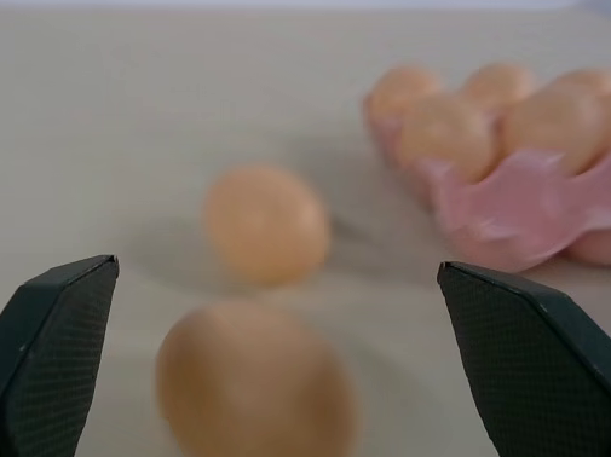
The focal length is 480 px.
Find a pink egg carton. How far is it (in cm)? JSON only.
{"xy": [530, 213], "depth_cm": 17.5}
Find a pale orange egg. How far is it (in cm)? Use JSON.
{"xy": [444, 128], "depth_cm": 20.0}
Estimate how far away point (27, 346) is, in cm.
6.3
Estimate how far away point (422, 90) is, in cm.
23.5
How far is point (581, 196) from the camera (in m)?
0.176
